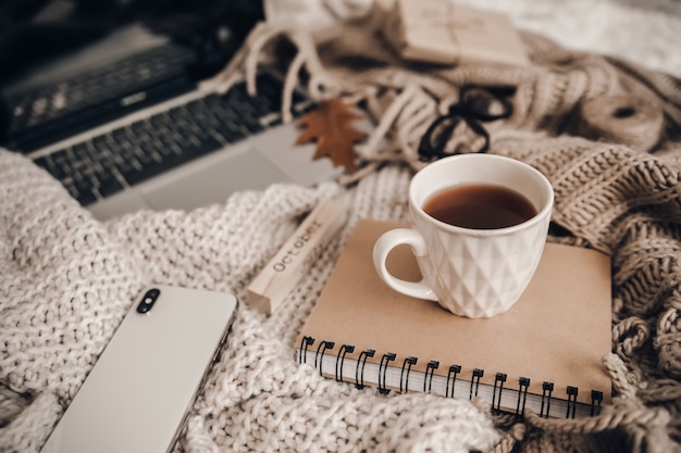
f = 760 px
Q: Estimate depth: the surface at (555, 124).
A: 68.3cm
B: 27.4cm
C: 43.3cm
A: A
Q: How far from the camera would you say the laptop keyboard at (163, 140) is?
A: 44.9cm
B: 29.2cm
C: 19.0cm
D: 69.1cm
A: D
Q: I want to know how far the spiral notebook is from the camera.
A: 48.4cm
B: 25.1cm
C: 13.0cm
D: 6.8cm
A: A
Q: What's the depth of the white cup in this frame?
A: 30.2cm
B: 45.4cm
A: B
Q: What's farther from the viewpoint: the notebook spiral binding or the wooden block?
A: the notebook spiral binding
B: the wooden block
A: B
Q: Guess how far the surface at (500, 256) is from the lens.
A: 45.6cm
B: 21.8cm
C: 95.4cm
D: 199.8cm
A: A
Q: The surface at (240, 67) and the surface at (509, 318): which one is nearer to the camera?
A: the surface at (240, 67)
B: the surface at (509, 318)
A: B
